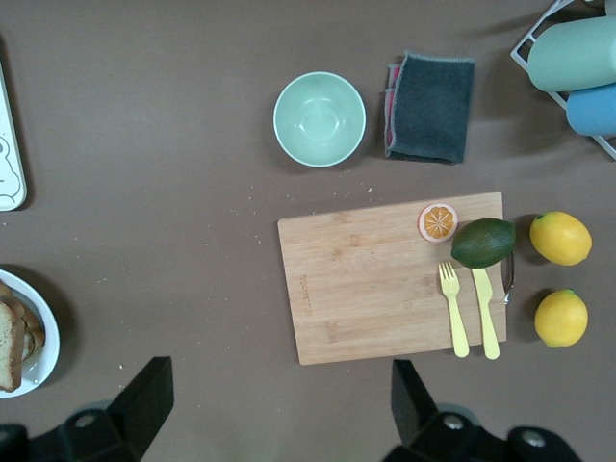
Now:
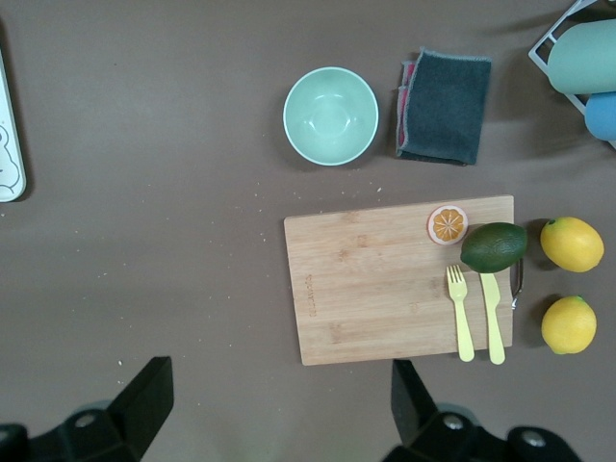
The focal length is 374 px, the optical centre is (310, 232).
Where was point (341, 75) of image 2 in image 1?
[328, 79]
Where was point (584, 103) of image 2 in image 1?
[566, 100]
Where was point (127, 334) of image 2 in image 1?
[127, 338]
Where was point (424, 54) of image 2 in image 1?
[409, 57]
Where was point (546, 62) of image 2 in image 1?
[526, 61]
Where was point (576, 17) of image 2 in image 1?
[554, 18]
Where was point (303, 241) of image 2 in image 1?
[297, 241]
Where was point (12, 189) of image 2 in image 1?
[13, 198]
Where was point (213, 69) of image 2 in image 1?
[205, 77]
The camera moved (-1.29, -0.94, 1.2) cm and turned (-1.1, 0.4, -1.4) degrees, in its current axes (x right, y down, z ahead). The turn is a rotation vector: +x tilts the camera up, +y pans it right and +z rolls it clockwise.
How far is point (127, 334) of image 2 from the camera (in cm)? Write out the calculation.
Match in image 1: (127, 338)
Lens distortion: small
With the camera's turn undone = (127, 338) rotated by (1.1, -0.4, 1.4) degrees = (122, 326)
Parallax in y = 326 - 334 = -8 px, too small to triangulate
Depth ≈ 59.9 cm
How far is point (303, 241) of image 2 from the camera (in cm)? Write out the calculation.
Match in image 1: (297, 241)
Lens distortion: small
With the camera's turn undone = (297, 241) rotated by (1.1, -0.4, 1.4) degrees = (294, 233)
Parallax in x = 294 - 303 = -9 px, too small to triangulate
Depth ≈ 54.4 cm
